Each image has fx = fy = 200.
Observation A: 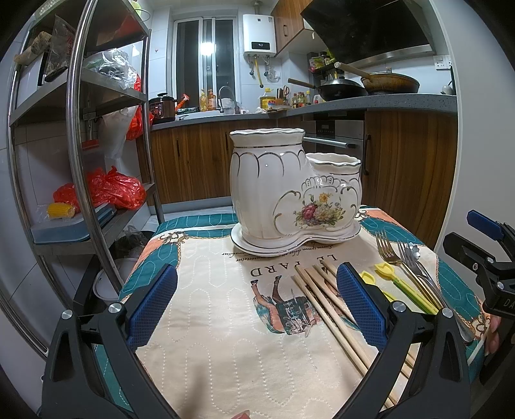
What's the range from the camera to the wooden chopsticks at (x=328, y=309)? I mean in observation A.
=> It's 0.160 metres away.
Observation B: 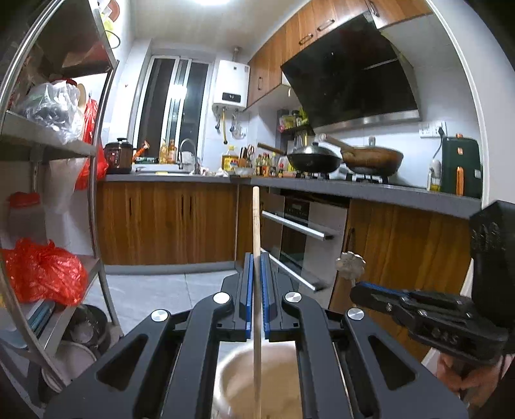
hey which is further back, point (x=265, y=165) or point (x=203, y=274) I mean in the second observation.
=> Probably point (x=265, y=165).
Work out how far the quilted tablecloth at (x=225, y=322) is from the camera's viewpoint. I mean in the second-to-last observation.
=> Looks like 0.157 metres.
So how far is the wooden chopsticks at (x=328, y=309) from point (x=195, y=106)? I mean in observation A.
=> I'd say 2.308 metres.
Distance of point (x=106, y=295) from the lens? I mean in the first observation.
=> It's roughly 0.515 metres from the lens.
